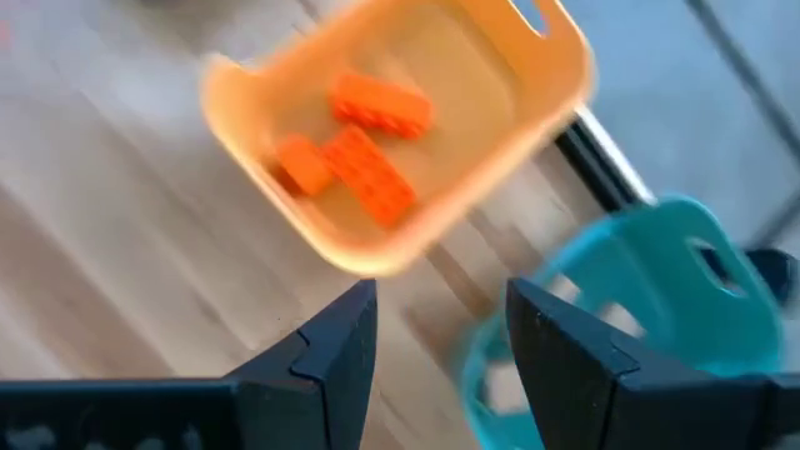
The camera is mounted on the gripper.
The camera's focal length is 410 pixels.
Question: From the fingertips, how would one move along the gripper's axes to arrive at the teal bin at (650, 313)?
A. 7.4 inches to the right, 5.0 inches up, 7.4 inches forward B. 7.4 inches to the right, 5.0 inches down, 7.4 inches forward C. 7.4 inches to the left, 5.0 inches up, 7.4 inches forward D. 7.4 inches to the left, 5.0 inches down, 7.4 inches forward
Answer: B

